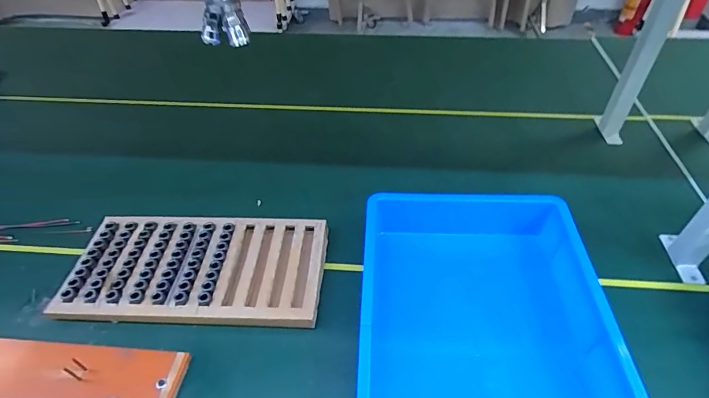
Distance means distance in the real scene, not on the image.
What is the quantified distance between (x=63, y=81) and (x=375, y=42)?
2.676 ft

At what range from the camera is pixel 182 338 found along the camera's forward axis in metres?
0.53

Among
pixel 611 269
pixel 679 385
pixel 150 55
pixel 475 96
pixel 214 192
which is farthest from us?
pixel 475 96

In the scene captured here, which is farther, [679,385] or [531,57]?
[531,57]

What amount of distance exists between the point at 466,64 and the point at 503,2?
1.56 m

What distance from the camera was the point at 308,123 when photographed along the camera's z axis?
34.20 inches

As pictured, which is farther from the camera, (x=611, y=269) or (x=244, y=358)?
(x=611, y=269)

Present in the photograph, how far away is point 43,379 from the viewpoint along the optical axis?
1.631ft

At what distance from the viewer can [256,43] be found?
1123mm

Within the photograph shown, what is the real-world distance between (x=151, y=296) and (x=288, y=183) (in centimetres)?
29.2

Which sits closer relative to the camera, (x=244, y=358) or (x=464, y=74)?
(x=244, y=358)

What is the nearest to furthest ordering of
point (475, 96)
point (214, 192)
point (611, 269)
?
point (611, 269) → point (214, 192) → point (475, 96)

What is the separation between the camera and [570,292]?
52.0 centimetres

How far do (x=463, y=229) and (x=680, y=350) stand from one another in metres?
0.31

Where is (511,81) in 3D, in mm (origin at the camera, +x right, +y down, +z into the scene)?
(480, -361, 1232)

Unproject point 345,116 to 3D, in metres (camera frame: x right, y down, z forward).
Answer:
(-0.018, -0.180, 0.884)

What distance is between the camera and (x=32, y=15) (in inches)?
82.86

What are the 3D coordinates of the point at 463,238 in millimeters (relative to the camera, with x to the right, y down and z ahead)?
(166, 60, 614)

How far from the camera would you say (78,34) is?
1133mm

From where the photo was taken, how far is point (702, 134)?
78.0 centimetres

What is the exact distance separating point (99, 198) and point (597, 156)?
0.90m

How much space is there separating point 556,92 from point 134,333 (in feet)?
4.05

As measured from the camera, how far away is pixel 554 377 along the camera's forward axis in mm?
478
